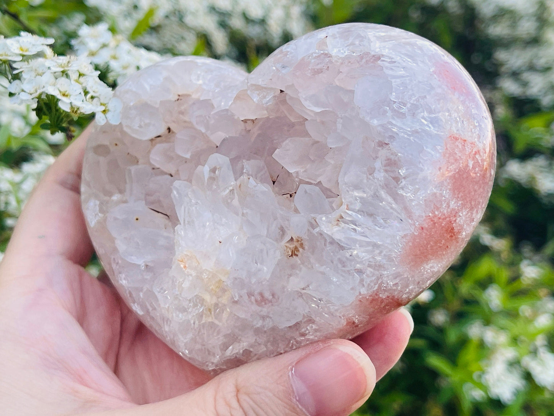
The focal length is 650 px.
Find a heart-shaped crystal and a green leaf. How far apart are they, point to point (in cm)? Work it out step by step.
Heart-shaped crystal: pixel (287, 190), depth ≈ 17.6 cm
Green leaf: pixel (143, 23), depth ≈ 24.3 cm
Difference across the image ≈ 8.4 cm
Depth difference = 24.3 - 17.6 = 6.7 cm
Distance = √(difference across the image² + depth difference²) = √(8.4² + 6.7²) = 10.7 cm
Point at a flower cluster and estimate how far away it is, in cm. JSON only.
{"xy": [111, 52], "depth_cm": 19.3}
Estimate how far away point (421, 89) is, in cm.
15.9
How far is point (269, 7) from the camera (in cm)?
33.0
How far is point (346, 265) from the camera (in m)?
0.158
